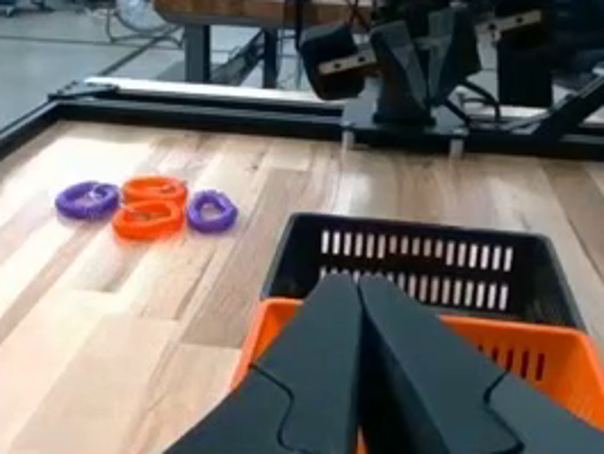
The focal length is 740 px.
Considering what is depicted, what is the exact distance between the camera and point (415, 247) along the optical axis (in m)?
0.459

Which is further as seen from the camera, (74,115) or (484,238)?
(74,115)

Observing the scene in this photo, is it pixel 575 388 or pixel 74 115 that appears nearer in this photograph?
pixel 575 388

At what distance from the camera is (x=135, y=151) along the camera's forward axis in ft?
2.469

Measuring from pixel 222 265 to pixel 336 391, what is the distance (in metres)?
0.455

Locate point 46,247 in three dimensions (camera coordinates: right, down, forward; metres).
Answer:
(-0.186, 0.015, 0.539)

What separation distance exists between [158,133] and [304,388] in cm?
77.4

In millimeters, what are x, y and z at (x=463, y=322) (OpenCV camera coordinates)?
(76, 45, 352)

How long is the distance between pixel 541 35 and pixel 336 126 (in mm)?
286

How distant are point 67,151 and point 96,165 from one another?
0.056m

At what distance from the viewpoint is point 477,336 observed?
1.156ft

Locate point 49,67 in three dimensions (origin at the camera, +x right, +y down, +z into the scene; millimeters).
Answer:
(-1318, -832, 3798)

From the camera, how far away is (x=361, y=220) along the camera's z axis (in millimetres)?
458

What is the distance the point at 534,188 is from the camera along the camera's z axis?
69.3 cm

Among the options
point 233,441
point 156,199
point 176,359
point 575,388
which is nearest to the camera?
point 233,441

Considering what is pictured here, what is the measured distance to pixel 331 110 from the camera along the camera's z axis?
0.854 meters

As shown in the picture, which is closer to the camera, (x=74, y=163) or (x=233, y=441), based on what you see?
(x=233, y=441)

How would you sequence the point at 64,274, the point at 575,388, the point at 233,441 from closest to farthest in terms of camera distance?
the point at 233,441 → the point at 575,388 → the point at 64,274

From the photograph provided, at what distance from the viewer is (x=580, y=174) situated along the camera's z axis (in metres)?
0.733

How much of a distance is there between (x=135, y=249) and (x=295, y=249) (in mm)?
142

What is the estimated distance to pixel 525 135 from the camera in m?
0.777

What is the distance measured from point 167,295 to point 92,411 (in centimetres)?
12.2

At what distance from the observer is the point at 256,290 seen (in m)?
0.489
